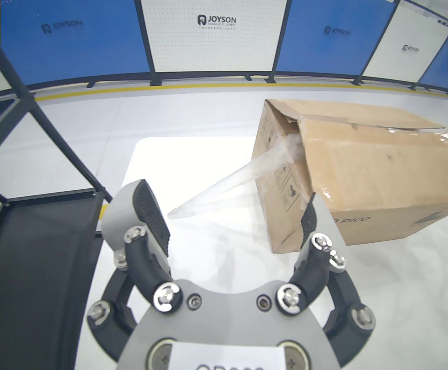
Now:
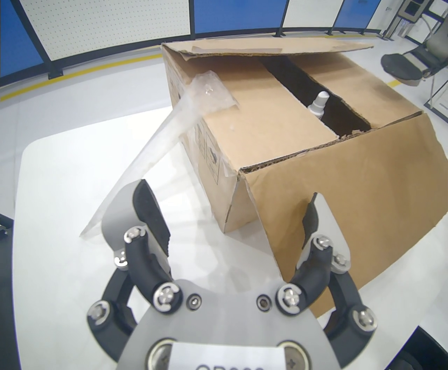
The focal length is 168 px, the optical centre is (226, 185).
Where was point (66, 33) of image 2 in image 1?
[173, 54]
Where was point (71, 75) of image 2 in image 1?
[168, 87]
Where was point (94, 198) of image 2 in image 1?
[180, 192]
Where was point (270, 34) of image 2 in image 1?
[348, 80]
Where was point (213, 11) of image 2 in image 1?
[298, 53]
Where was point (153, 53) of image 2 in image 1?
[237, 82]
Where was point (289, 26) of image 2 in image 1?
[370, 76]
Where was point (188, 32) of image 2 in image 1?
[270, 69]
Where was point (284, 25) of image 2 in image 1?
[364, 74]
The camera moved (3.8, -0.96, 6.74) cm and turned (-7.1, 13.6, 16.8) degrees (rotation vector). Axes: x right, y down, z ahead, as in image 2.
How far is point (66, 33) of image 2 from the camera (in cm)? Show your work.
In image 1: (173, 54)
Lens distortion: too large to triangulate
Estimated depth ≈ 127.5 cm
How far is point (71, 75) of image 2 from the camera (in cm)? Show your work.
In image 1: (168, 87)
Lens distortion: too large to triangulate
Estimated depth ≈ 142.1 cm
